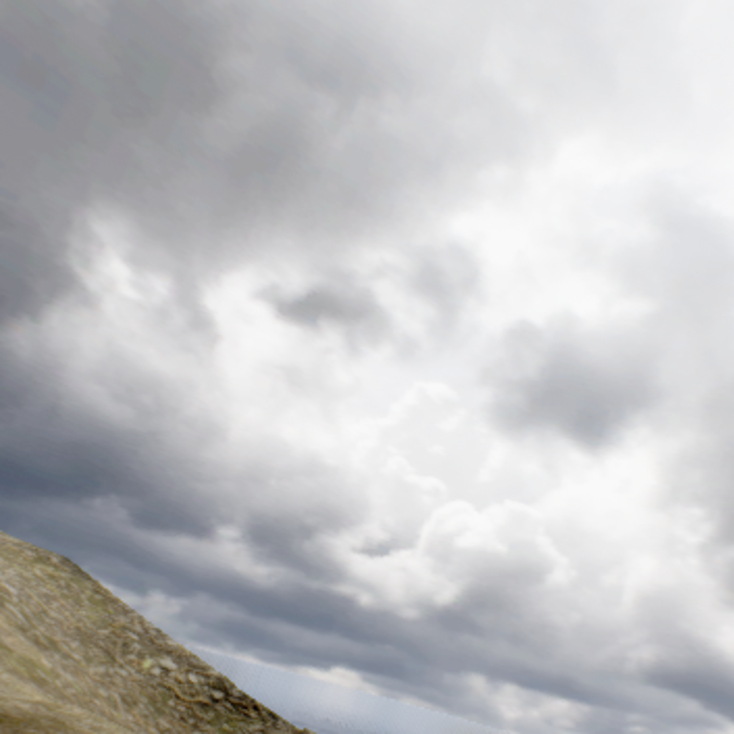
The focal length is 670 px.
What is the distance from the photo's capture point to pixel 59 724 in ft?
49.4

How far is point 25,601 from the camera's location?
1228 inches

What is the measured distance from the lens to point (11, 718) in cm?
1423

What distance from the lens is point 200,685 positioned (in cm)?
3510

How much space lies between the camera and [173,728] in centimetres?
2996

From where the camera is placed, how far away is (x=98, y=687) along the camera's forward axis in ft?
94.0

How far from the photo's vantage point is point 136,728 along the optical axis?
27558 mm

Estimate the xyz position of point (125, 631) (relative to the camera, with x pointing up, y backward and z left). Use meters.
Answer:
(-15.79, -36.96, 14.24)

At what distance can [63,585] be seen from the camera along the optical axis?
38.7m

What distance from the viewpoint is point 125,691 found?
30151 mm

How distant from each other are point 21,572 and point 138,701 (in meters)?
10.6

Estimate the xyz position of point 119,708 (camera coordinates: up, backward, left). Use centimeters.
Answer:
(-1584, -2826, 1142)

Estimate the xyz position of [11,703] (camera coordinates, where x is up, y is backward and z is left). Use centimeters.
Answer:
(-845, -1526, 886)
